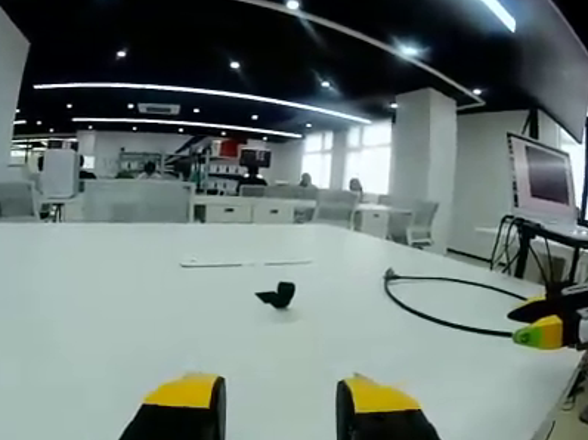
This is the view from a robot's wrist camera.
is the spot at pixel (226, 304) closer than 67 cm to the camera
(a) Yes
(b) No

(a)

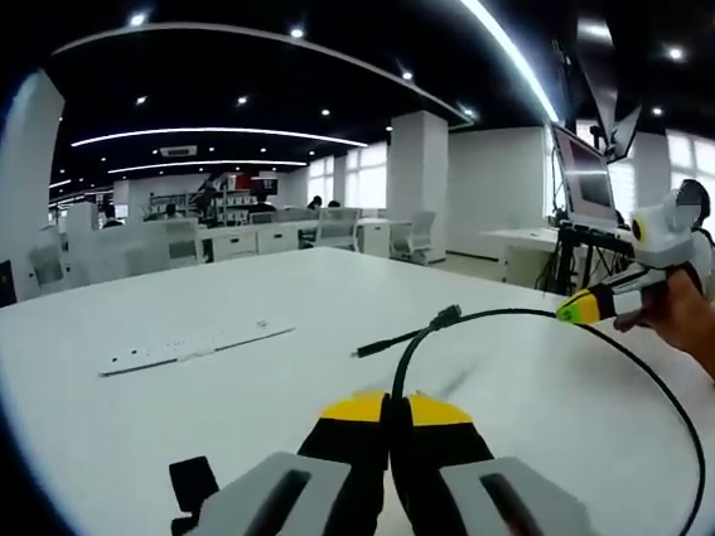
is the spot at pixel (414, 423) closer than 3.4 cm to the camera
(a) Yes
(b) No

(b)

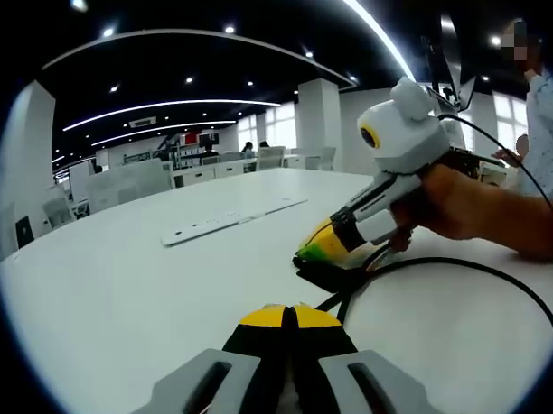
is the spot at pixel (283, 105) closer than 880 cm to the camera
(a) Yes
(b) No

(a)

